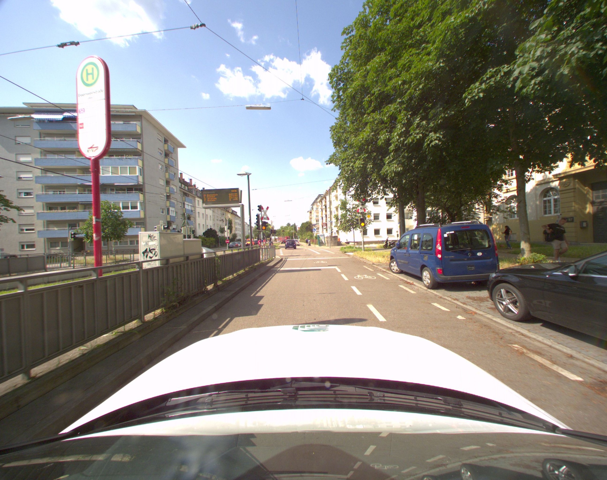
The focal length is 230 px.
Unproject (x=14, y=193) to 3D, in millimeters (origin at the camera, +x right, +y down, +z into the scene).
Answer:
(-45577, -6932, 35297)

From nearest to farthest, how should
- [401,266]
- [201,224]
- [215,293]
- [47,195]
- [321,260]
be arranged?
[215,293] < [401,266] < [321,260] < [47,195] < [201,224]

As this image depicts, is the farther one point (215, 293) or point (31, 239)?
point (31, 239)

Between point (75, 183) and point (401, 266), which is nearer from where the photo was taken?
point (401, 266)

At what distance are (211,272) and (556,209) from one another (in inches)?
1056

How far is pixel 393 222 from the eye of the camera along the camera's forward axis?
1641 inches

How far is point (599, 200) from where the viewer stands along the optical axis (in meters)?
15.9

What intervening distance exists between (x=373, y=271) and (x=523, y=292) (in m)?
6.05

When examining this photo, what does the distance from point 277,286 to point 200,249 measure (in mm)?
2698

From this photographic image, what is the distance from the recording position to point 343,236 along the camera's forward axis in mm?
49273

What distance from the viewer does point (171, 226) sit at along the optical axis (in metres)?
43.5

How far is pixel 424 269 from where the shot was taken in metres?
6.67

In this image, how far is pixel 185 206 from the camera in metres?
53.5

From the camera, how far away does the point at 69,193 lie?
3499 cm

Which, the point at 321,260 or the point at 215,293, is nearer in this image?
the point at 215,293

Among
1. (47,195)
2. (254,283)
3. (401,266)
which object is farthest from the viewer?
(47,195)

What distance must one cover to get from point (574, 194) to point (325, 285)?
71.3 ft

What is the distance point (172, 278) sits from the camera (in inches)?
171

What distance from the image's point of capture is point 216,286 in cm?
619

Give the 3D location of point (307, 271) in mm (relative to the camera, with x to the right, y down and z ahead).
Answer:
(-7, 1484, 10427)

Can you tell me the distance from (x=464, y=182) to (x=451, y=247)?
36.6 feet

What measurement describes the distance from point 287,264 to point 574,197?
21.5 meters

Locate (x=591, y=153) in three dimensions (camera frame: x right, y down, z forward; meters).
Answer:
(9.43, -2.80, 7.55)
